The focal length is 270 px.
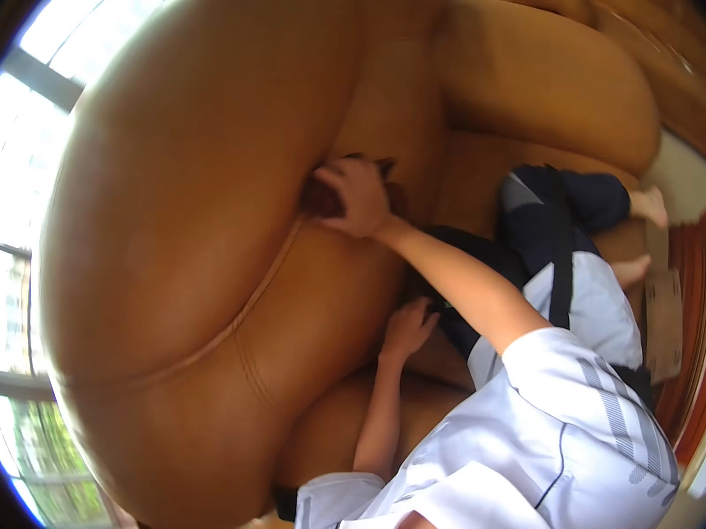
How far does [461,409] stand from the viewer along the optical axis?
24.0cm

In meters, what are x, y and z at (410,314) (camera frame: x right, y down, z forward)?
(0.091, 0.079, 0.419)

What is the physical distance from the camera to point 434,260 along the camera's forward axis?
0.933ft

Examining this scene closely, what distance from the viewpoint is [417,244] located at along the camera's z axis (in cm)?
30.8

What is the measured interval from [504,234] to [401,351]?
0.266 m

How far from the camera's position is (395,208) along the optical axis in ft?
1.371

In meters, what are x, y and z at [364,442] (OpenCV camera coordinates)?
(0.012, 0.244, 0.316)

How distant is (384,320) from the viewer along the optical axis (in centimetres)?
44.0

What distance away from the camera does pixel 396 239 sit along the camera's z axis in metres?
0.336

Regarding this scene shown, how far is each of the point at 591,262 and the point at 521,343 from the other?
9.36 inches

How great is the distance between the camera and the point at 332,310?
1.248 feet

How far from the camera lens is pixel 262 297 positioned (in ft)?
1.072

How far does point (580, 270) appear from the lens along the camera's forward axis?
0.901ft

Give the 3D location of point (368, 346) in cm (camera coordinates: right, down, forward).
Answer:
(2.3, 13.1, 42.2)
